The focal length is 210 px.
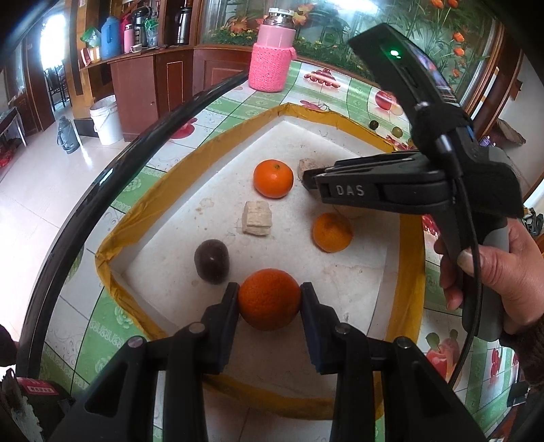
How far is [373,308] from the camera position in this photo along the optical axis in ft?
0.472

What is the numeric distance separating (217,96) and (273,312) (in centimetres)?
34.8

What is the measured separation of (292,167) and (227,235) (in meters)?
0.110

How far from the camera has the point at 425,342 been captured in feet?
0.435

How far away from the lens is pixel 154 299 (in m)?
0.119

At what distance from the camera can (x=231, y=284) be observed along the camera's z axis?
0.363 feet

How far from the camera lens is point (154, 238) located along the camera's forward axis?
0.465 feet

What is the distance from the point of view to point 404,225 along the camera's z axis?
0.169 meters

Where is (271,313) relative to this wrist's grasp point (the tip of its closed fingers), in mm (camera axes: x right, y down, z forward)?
(2, 4, -34)

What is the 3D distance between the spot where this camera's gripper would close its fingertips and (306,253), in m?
0.048

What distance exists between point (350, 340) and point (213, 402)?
0.310ft

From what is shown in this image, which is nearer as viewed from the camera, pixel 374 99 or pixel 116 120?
pixel 374 99

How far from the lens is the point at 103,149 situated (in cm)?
121.3

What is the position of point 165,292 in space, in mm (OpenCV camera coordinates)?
(-68, 39, 124)

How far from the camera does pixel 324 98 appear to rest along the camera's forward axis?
0.391 meters

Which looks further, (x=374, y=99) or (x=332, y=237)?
(x=374, y=99)

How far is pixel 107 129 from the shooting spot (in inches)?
44.36

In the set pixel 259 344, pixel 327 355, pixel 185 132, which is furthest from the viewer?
pixel 185 132

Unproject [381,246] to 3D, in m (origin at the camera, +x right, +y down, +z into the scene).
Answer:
(0.108, 0.012, 0.180)

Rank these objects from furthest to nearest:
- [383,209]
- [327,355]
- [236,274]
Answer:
1. [236,274]
2. [383,209]
3. [327,355]

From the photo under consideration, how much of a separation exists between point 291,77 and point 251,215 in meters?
0.478

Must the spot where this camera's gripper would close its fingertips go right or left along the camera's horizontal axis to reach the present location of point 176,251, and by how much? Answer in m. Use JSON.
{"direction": "left", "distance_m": 0.067}

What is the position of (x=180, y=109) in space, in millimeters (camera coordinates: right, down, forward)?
(-127, -180, 244)

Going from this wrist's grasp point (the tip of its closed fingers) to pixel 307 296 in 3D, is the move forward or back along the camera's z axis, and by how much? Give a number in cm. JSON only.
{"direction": "back", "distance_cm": 3.0}

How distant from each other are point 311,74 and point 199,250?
0.534m

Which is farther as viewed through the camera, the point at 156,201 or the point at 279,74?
the point at 279,74

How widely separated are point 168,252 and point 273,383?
0.115 metres
